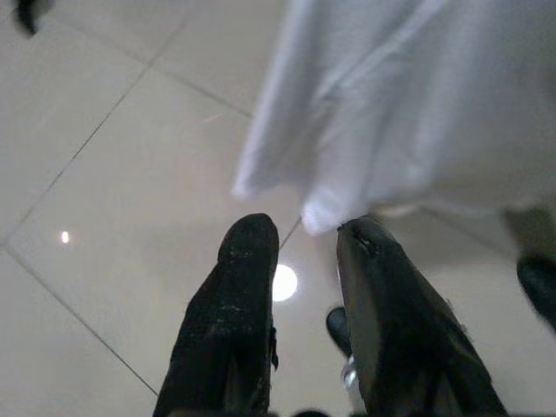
Q: The point at <93, 142> farther than the point at <123, 375> by? Report lengths in millimeters.
A: 160
Q: Tell me how far into the scene the point at <139, 243> sits, measured from the camera. Report lengths in millimeters.
A: 769
Q: Depth of the point at <115, 339> from the viewer? Report lengths in millimeters.
A: 713
Q: Which of the point at <208, 39> and the point at <322, 301> is at the front, depth-wise?
A: point at <322, 301>
Q: I need the actual distance from the point at <93, 142> to the point at <114, 214>, not the on-screen one. Report lengths in millimeters.
A: 194
Q: From the camera, how far is the point at <114, 214>? Report lengths in millimeters.
A: 798
Q: Distance of the point at <115, 339> relative to the point at <208, 39>? Report lengths in millimeters.
A: 717
